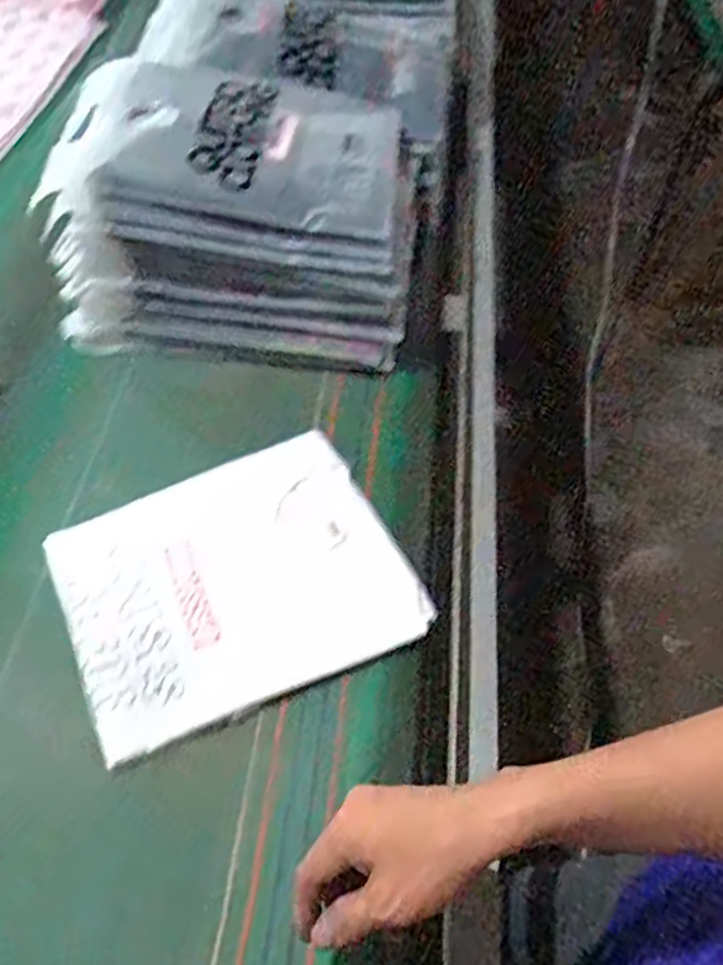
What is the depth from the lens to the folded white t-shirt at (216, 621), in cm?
64.5
